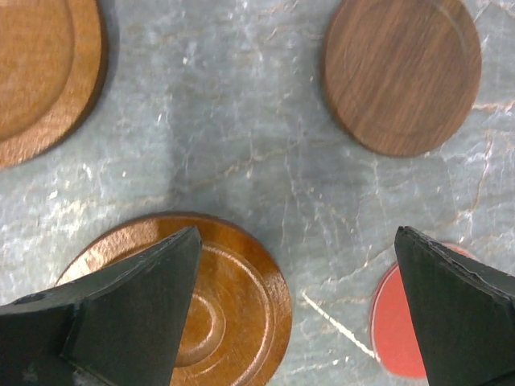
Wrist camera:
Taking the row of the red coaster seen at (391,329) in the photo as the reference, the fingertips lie above it.
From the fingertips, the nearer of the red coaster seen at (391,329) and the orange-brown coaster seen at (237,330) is the orange-brown coaster.
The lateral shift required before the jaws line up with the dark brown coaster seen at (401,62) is 51 mm to the right.
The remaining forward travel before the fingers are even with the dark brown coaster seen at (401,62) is 78 mm.
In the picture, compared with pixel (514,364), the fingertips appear higher.
